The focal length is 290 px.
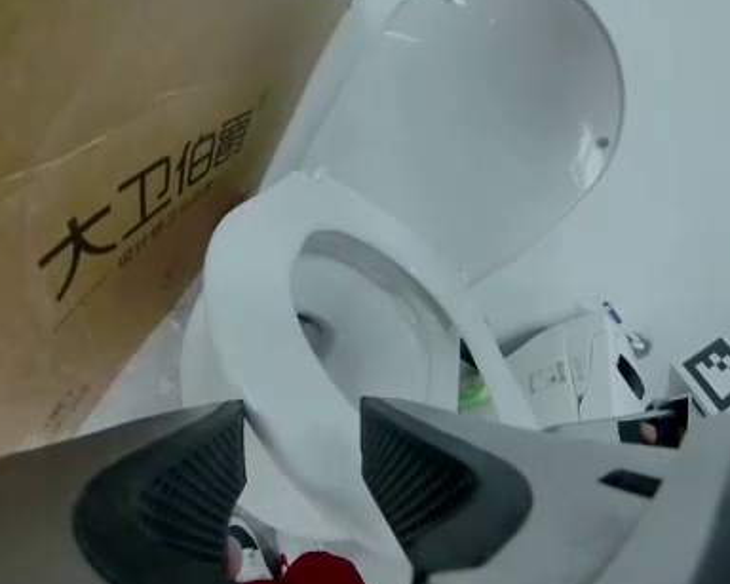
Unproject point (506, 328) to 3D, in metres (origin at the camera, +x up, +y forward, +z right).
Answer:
(-0.125, 0.958, 0.477)

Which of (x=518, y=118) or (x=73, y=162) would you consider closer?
(x=73, y=162)

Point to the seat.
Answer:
(249, 330)

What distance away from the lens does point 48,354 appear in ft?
0.58

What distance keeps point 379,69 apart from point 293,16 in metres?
0.13

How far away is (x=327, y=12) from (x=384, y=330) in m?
0.53

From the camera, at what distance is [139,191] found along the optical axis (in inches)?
8.05

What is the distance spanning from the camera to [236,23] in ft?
0.57

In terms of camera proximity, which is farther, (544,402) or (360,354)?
(544,402)

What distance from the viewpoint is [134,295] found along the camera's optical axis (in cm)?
31.0

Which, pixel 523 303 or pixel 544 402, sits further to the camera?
pixel 523 303

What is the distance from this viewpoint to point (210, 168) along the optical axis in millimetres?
322

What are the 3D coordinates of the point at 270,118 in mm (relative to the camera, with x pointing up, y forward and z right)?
(298, 420, -152)

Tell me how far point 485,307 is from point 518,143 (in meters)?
0.64

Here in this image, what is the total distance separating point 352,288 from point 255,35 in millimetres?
394

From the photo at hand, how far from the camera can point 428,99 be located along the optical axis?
31.6cm

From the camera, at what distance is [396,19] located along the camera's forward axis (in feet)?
0.82

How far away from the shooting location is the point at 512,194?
15.26 inches
